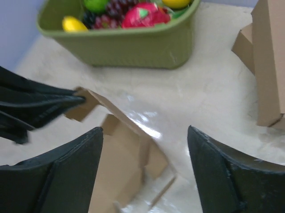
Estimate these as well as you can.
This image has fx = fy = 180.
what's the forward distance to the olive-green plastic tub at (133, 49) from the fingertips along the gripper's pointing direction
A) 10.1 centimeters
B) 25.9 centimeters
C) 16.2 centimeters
B) 25.9 centimeters
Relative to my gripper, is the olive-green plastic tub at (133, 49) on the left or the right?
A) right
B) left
B) left
